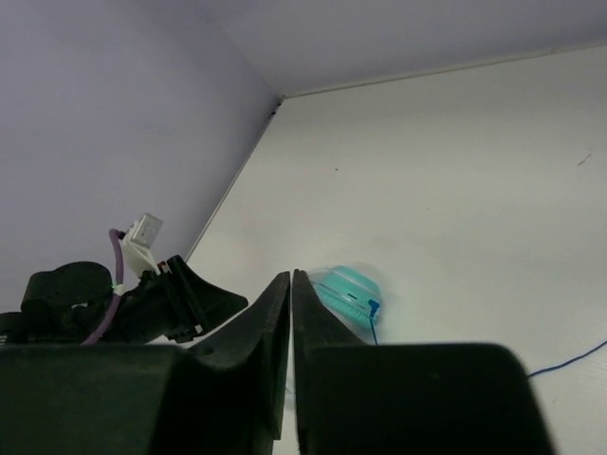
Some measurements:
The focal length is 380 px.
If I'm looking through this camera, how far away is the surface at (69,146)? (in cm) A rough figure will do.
Roughly 67 cm
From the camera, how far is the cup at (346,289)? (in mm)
Roughly 428 mm
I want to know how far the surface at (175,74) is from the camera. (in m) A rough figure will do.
Roughly 0.78 m
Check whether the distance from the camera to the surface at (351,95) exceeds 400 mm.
Yes
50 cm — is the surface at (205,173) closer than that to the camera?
No
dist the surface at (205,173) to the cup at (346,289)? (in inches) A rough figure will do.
Roughly 22 in
